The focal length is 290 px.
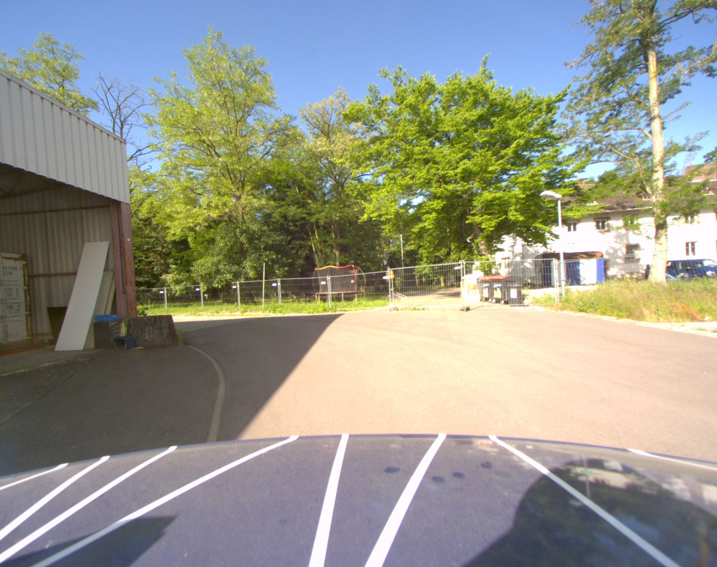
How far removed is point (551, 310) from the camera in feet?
39.2

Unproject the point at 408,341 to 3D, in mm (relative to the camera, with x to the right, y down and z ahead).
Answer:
(1317, 1546, 7691)

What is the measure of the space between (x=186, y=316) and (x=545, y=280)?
2613 centimetres

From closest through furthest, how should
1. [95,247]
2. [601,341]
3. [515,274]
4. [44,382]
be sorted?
[44,382], [601,341], [95,247], [515,274]

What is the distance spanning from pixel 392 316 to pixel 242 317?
28.3ft

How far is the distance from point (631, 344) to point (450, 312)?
7.44 meters

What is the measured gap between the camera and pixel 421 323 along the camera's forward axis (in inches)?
434

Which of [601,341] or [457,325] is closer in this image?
[601,341]

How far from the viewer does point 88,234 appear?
7754 millimetres

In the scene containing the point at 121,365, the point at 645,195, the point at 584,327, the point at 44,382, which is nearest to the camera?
the point at 44,382

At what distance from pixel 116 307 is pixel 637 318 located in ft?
47.5

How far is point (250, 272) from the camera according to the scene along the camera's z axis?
17.7 metres

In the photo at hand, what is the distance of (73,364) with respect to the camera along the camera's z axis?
604 centimetres

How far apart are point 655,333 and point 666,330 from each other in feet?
1.31

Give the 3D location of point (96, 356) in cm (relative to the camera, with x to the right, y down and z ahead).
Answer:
(-648, 180, 675)

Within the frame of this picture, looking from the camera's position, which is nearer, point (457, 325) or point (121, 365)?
point (121, 365)

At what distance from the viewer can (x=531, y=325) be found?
9.85 m

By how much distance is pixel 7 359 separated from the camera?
6565 mm

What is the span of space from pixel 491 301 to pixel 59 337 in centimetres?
1686

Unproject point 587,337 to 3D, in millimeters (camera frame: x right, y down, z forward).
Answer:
(5830, 1382, 7604)

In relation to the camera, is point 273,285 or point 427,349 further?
point 273,285

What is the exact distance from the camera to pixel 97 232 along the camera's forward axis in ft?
25.3

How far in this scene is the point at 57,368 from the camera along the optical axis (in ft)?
18.8
